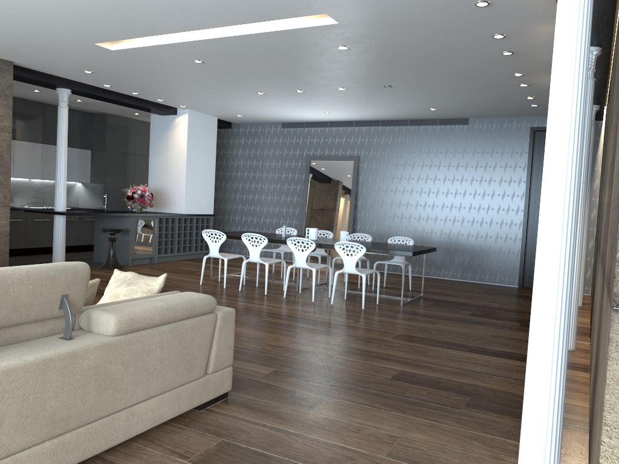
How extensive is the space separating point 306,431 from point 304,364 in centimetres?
125

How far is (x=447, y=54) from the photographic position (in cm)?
589

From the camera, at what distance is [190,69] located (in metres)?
7.20

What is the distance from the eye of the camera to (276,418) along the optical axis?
318 centimetres

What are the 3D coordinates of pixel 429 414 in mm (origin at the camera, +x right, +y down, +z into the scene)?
(757, 1150, 3383)

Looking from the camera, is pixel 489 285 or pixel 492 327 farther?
pixel 489 285

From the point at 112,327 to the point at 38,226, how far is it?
8.87 meters

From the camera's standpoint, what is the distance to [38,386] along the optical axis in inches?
87.7

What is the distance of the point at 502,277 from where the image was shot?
9594 millimetres

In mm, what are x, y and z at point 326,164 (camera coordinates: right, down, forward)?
(345, -1400, 11134)

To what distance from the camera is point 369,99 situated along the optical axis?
8.59 metres

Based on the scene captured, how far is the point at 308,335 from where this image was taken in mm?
5219

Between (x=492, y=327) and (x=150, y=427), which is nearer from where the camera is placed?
(x=150, y=427)

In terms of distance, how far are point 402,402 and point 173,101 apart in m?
7.77

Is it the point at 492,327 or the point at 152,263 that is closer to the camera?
the point at 492,327

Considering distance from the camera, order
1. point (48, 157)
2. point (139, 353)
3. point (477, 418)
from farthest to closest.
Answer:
1. point (48, 157)
2. point (477, 418)
3. point (139, 353)

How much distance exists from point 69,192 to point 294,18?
839 centimetres

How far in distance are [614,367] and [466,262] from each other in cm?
837

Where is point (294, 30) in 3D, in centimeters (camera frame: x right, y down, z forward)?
(-15, -201, 534)

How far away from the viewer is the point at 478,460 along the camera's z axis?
2.79m

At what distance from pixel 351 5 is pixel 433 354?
10.3 feet

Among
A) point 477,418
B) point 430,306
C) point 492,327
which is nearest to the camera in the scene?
point 477,418

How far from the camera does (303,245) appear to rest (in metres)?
7.06
